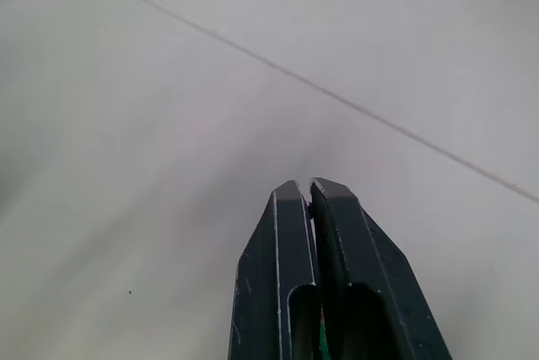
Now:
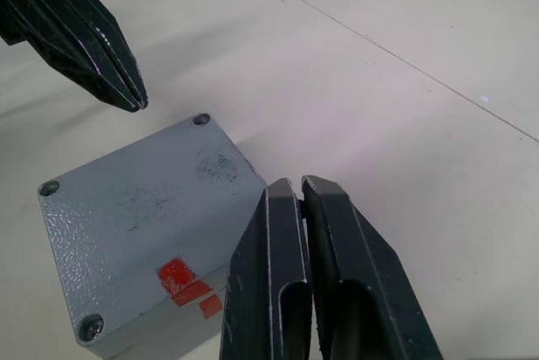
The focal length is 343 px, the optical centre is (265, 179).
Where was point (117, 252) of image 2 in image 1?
out of view
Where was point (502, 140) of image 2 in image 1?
[262, 62]
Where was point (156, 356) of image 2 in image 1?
out of view
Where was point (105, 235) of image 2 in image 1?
out of view
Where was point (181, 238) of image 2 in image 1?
out of view
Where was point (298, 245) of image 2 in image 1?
on the gripper
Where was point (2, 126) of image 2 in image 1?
out of view
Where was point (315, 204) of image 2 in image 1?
on the gripper
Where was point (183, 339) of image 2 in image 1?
out of view
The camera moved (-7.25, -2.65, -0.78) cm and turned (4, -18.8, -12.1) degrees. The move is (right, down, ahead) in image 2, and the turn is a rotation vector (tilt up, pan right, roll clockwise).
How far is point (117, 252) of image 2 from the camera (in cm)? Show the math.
In image 1: out of view, so can't triangulate
Depth ≈ 11.3 cm
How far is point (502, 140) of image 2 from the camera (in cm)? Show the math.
In image 1: (262, 62)
Lens distortion: small
Corrected for the turn = (262, 62) rotated by (-4, 18.8, 12.1) degrees = (400, 96)
Shift in x = 400 − 502 = -102 px
Pixels from centre = 400 − 265 = 135 px
Depth = (focal length × move right − pixels from centre × move ahead) / shift = (343 × (-7.25) − 135 × (-0.78)) / (-102) = (-2486.75 − (-105.3)) / (-102) = -2381.45 / (-102) = 23.3 cm
